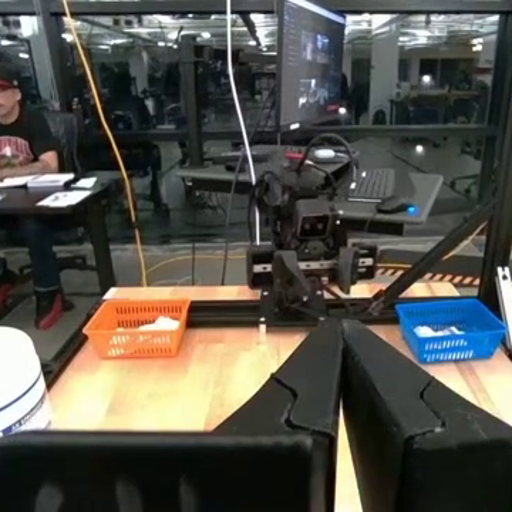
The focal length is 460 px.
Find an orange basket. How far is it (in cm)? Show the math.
Position in the image: (118, 340)
Edge pixels: (84, 330), (185, 327)
Size in the image = sqrt((185 - 84)**2 + (330 - 327)**2) = 101 px
Real size ~ 16.2 cm
Distance = focal length * real size / size in the image = 460 * 16.2 / 101 = 73.8 cm
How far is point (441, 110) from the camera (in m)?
3.313
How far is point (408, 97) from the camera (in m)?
3.284
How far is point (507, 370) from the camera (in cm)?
71.1
